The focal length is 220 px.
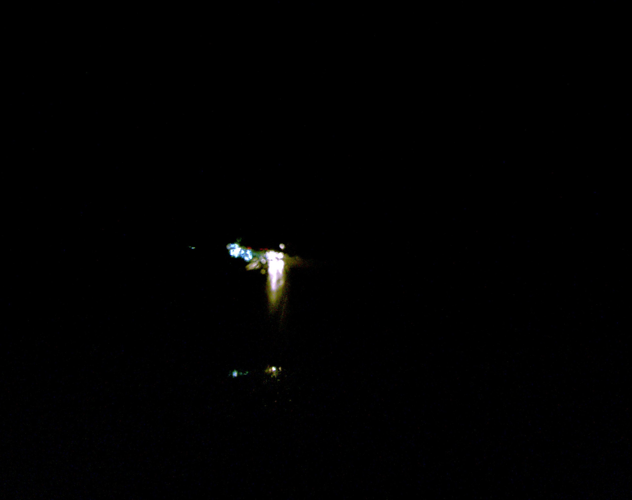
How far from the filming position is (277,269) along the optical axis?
21.0 meters

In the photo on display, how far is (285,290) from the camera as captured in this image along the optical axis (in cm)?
964

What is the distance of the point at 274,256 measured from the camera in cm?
3340

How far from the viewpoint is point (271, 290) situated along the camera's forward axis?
31.9 feet

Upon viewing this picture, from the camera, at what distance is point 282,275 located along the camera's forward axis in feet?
52.3

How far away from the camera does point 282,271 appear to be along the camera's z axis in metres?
18.7

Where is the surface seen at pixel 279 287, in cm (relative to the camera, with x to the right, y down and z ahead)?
(-173, 165, 1029)

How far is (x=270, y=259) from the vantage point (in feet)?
114

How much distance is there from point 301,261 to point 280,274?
44.4ft

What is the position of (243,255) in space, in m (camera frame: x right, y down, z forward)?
(-15.65, 0.70, 47.04)

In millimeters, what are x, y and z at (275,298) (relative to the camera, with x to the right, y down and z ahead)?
(-1514, 1674, 8058)

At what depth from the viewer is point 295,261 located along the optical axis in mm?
30310

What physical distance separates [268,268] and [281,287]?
11.8m

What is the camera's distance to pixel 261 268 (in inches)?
835
